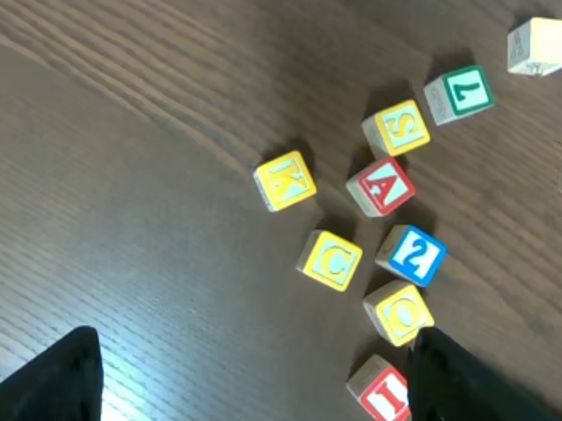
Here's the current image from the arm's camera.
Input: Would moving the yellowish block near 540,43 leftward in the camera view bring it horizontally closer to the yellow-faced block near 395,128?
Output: Yes.
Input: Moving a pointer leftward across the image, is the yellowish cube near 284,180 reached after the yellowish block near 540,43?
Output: Yes.
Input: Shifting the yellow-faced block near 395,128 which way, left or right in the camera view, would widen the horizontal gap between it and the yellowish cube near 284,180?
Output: Right.
